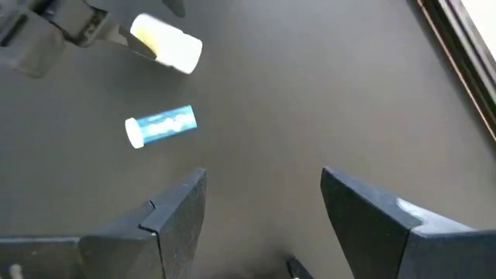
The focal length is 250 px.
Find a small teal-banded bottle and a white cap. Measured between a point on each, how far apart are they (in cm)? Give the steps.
Small teal-banded bottle: at (159, 126), depth ≈ 23.9 cm
White cap: at (176, 46), depth ≈ 23.0 cm
Offset across the image ≈ 7.5 cm
Depth offset = 23.9 − 23.0 = 0.9 cm
Straight-line distance = √(offset across the image² + depth offset²) = √(7.5² + 0.9²) = 7.6 cm
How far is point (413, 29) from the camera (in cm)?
29.9
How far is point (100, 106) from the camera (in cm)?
24.9
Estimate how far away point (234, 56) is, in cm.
26.9
